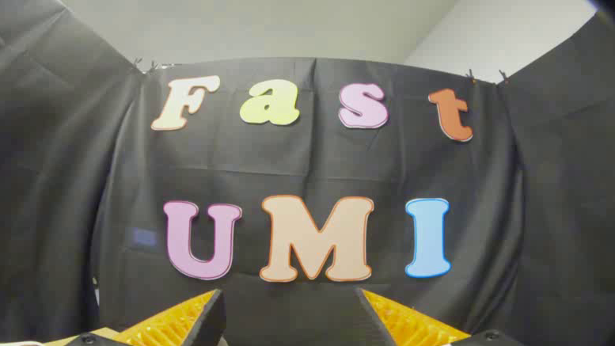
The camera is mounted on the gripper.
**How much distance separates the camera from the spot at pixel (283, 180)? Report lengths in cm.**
Approximately 85.6 cm.

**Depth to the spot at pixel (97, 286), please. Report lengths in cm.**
Somewhere near 65.3 cm.

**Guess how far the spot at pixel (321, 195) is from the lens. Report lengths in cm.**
Depth: 84.1 cm.

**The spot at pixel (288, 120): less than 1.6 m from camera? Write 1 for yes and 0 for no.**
1

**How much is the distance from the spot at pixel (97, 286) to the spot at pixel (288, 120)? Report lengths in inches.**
The distance is about 41.9 in.

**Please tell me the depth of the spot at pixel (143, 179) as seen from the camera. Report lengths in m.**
0.852 m, roughly.

